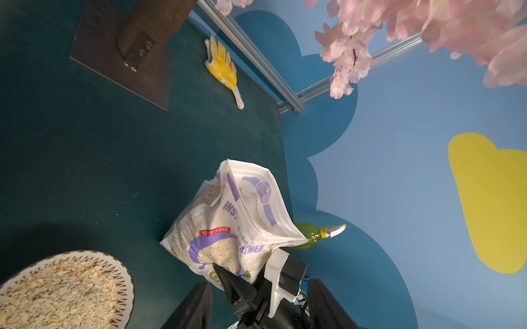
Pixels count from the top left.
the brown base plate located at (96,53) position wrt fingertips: 24.7 centimetres to the left, 12.0 centimetres up and 26.6 centimetres forward
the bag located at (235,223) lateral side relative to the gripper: left
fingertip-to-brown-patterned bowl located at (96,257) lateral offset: 18.2 centimetres to the left
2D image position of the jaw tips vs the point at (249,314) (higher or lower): higher
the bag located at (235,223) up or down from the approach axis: down
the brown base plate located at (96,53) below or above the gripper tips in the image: above
